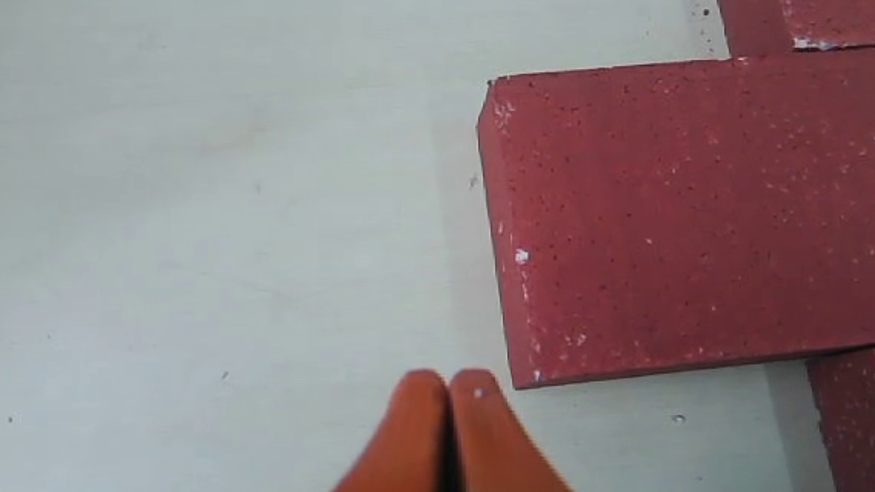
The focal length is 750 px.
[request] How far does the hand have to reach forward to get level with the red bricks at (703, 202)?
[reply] Only counting the approach direction, the red bricks at (703, 202) are forward of the fingertip plane by 0.174 m.
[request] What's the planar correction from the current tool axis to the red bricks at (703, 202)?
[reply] Aligning the claw with the red bricks at (703, 202) in the end effector's frame takes 0.099 m right and 0.020 m down.
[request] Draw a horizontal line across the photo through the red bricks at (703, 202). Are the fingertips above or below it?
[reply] In the photo, the fingertips are below the red bricks at (703, 202).
